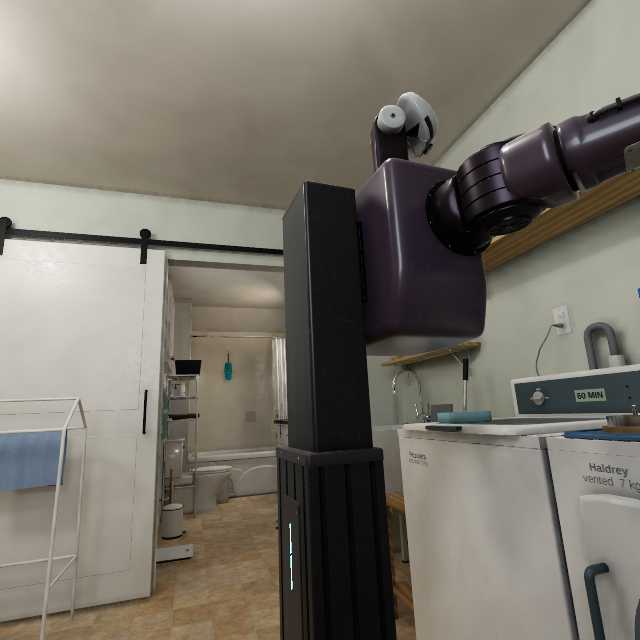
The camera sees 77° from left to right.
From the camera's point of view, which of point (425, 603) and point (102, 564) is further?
point (102, 564)

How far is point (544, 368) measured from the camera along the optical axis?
1757 mm

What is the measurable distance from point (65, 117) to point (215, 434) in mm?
4519

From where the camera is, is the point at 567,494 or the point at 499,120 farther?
the point at 499,120

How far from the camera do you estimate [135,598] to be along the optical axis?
220.6 cm

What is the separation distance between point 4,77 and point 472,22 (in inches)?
81.82

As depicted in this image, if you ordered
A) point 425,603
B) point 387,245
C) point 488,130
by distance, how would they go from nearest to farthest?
point 387,245, point 425,603, point 488,130

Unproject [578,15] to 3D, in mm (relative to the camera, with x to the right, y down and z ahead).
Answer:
(1066, -1255, 1640)

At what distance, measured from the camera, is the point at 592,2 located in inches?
62.30

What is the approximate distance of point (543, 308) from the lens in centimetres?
177.0

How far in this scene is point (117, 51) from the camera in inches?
67.22

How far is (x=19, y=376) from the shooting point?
2.280 metres

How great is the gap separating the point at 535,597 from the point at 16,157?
3129 millimetres

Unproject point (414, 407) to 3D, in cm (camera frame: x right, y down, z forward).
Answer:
(66.0, 61.1, 277.7)

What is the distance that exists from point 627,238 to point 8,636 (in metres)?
3.195

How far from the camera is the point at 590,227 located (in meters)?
1.568

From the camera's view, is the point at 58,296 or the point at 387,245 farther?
the point at 58,296

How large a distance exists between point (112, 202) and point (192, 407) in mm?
3626

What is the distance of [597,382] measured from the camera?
1330mm

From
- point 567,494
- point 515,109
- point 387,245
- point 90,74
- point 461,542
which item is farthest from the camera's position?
point 515,109

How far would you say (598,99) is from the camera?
1.549 metres

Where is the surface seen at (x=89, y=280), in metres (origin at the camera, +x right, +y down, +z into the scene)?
(-1.454, -0.249, 2.508)

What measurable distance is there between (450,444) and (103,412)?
2.058 meters
